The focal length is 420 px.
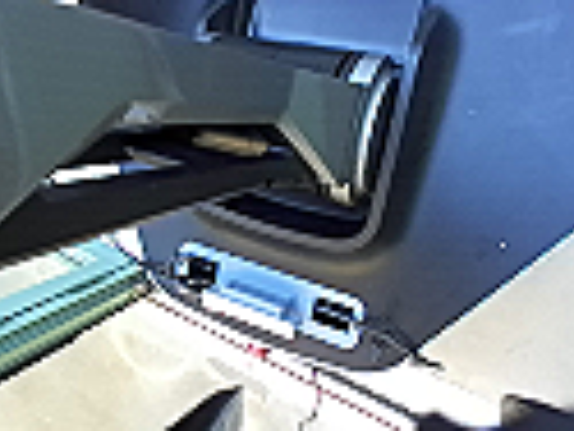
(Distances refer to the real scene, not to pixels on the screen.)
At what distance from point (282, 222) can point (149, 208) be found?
23.7 cm

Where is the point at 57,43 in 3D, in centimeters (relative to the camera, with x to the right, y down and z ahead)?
(-6.0, -4.6, 11.4)

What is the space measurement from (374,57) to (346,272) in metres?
0.20

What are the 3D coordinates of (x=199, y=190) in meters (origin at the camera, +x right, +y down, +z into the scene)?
(-0.041, -0.012, 0.202)

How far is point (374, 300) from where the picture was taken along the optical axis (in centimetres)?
39.0

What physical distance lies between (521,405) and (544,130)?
0.29 metres

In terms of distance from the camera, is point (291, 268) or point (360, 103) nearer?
point (360, 103)

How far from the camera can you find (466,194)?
1.134 ft

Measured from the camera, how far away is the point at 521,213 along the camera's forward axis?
332mm

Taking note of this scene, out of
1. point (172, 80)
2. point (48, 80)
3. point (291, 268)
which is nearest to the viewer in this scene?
point (48, 80)

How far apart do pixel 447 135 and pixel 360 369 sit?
0.24 m

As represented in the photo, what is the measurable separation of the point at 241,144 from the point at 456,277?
22.2cm

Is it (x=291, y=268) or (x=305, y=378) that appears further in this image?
(x=305, y=378)

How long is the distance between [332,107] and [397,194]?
12.8cm

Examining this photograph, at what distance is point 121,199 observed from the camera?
0.16 meters

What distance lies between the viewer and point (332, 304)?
41.0 centimetres

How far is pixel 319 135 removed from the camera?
26.7 centimetres

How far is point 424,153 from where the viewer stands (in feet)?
1.16

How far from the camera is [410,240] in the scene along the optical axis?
0.37 meters

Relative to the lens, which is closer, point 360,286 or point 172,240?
point 360,286

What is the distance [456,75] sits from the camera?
0.34 metres

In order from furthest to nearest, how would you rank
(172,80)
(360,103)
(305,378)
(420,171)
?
1. (305,378)
2. (420,171)
3. (360,103)
4. (172,80)

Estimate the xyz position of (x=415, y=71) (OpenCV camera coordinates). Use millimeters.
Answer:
(102, -115, 323)
